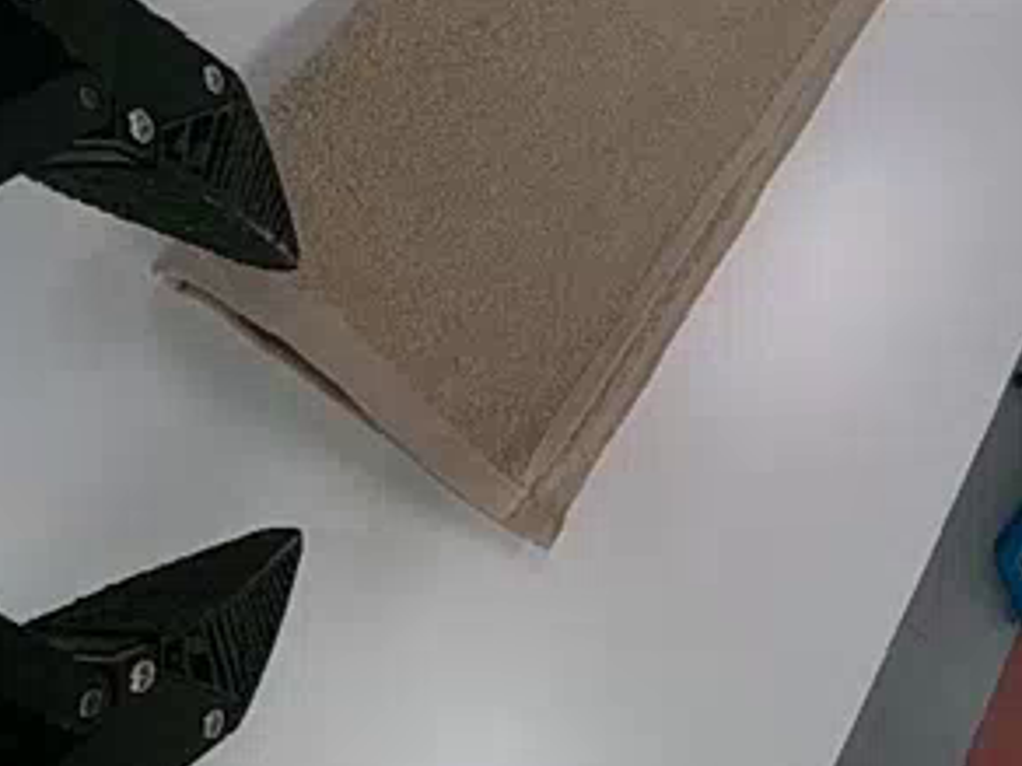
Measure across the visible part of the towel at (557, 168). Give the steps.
True size ≈ 17.5 cm
Endpoints: (338, 36), (716, 264)
Size in the image = √((716 − 338)² + (264 − 36)²) = 441 px
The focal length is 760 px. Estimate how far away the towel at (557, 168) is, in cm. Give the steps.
Depth = focal length × true size ÷ size in the image = 760 × 17.5 ÷ 441 = 30.2 cm
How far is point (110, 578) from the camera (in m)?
0.231
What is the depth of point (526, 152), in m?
0.290
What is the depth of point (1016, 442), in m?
1.877
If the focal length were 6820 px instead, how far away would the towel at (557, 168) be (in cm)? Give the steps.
Depth = focal length × true size ÷ size in the image = 6820 × 17.5 ÷ 441 = 270.6 cm
